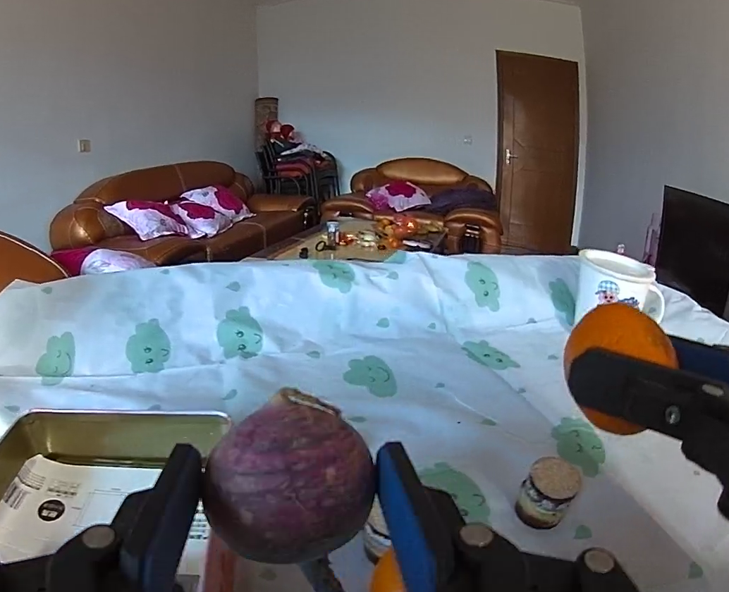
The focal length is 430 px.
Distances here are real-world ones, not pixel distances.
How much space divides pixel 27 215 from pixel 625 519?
9.439 ft

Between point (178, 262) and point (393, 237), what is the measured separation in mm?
1142

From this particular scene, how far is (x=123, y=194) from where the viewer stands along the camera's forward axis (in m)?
2.451

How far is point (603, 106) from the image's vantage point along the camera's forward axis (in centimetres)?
338.4

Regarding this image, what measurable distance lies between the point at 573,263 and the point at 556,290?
3.28 inches

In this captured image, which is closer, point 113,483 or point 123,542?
point 123,542

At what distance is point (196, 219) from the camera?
8.561 feet

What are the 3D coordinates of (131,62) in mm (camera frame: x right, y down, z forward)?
(-1674, -1877, 2617)

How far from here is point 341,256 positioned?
6.513 feet

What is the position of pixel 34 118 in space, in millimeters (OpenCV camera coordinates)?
(-1930, -1185, 1909)

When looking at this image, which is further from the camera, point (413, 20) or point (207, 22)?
point (413, 20)

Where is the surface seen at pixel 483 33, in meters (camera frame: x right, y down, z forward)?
(1.348, -2.743, 3.799)

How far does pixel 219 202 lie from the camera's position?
2998 millimetres

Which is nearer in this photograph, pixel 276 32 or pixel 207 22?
pixel 207 22

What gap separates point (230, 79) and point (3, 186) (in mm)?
2715

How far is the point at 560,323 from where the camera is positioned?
1.651 feet

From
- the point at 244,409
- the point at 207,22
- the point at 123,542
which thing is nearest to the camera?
the point at 123,542

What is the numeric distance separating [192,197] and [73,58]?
139.2 centimetres

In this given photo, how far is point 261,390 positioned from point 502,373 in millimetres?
217

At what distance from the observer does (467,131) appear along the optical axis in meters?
4.163

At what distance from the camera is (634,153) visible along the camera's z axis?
9.625ft

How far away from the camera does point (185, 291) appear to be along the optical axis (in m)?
0.418

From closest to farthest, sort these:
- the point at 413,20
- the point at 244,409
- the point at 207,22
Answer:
the point at 244,409 < the point at 207,22 < the point at 413,20
